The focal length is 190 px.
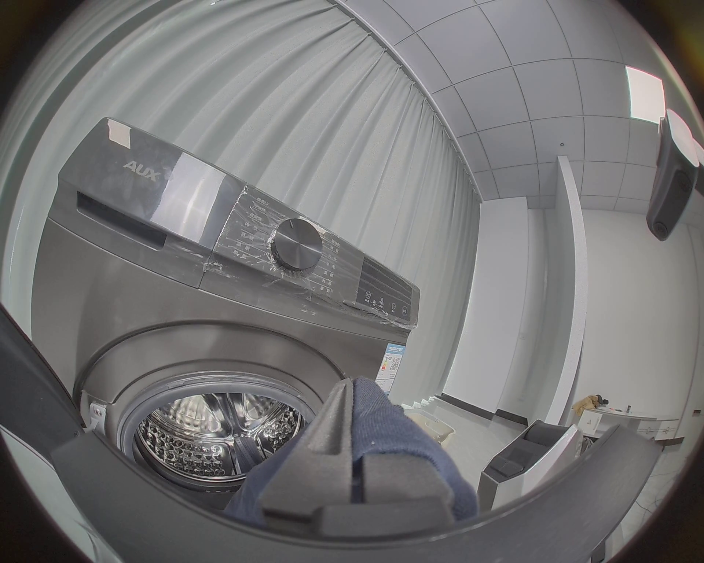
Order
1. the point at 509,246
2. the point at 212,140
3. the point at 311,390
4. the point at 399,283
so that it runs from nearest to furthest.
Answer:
the point at 311,390 < the point at 399,283 < the point at 212,140 < the point at 509,246

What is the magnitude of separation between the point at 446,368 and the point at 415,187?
6.612 ft

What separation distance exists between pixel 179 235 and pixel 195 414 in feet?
1.728

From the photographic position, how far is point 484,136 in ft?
4.868

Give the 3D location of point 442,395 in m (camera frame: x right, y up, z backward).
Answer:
(1.127, -1.429, -2.022)

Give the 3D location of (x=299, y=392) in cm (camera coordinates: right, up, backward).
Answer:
(-7.4, -15.6, -23.9)

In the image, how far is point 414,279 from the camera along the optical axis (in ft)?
4.285

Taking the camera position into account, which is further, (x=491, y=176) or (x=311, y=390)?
(x=491, y=176)

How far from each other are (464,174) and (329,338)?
268.1 cm

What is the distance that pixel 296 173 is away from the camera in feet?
2.422

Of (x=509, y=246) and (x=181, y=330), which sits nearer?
(x=181, y=330)

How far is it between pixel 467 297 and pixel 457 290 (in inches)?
17.31

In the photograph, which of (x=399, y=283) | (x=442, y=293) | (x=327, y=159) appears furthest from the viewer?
(x=442, y=293)

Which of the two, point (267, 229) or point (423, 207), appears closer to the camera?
point (267, 229)

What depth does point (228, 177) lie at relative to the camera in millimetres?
164

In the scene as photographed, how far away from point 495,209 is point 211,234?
10.741ft

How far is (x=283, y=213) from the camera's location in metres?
0.206

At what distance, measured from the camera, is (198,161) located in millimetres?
140

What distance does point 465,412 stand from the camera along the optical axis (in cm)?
169.4

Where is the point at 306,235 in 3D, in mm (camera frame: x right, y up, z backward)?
(-51, 52, -210)

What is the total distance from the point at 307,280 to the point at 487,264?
2.707 meters

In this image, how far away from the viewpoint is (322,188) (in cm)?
81.9

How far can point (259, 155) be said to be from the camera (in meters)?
0.631
